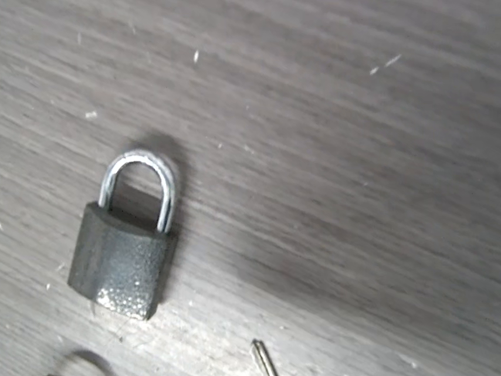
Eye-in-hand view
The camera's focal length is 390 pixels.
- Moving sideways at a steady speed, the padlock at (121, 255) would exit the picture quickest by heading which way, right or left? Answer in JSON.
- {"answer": "left"}
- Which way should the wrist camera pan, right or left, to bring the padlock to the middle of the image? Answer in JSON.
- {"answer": "left"}
